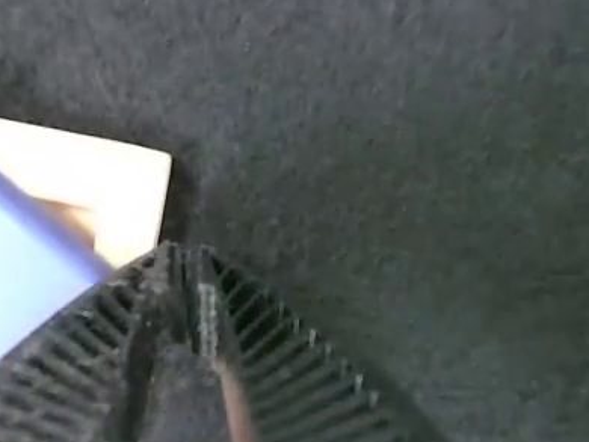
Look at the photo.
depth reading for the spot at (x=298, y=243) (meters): 0.130
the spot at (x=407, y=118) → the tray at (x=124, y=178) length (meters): 0.052
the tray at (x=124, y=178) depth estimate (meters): 0.121
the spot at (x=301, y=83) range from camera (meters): 0.121
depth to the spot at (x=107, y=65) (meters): 0.116
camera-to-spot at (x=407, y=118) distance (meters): 0.125
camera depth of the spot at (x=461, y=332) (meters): 0.139
